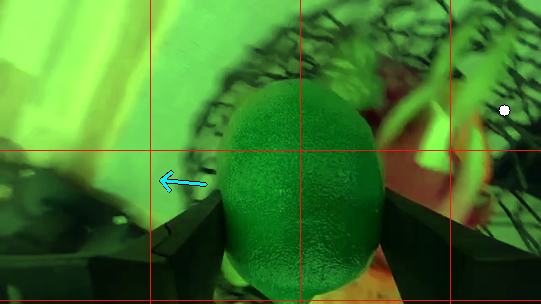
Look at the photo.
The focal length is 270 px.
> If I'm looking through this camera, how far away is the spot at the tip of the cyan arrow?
31.4 centimetres
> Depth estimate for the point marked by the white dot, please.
28.7 centimetres
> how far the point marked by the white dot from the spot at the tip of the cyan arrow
38.3 centimetres
